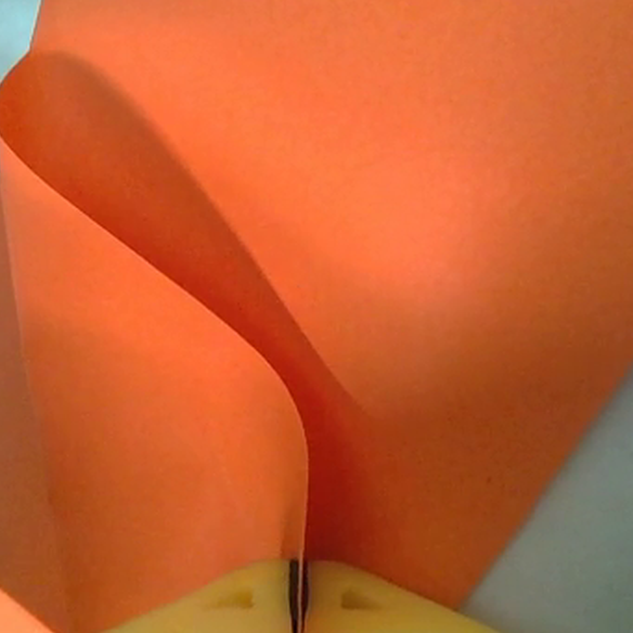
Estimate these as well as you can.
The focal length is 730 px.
Tell me the end-effector-frame translation to the bright orange paper sheet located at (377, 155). The move is 1 cm to the right, 5 cm up and 1 cm forward.
